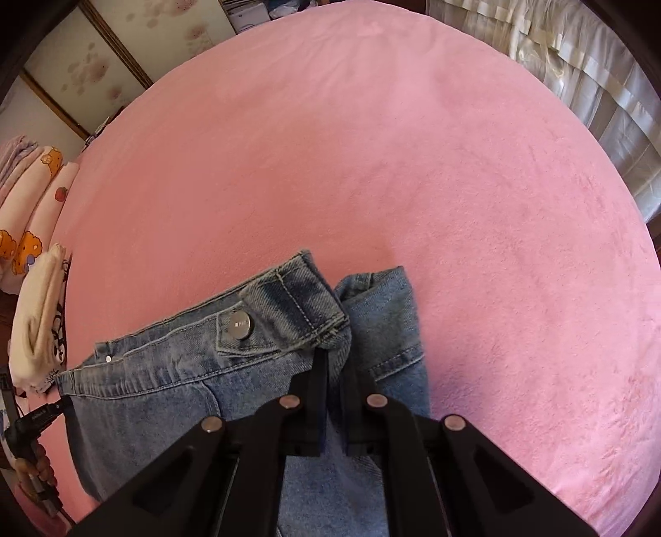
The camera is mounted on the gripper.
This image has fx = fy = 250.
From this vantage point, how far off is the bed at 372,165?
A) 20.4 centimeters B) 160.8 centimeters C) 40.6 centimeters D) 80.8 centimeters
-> A
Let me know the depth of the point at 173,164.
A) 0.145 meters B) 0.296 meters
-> B
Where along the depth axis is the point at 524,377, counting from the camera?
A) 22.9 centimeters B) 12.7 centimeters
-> B
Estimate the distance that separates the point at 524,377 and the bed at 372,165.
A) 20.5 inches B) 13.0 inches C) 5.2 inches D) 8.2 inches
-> D
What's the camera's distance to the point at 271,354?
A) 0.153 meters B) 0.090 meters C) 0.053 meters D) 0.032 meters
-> A
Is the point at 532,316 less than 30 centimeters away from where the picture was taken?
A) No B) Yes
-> B
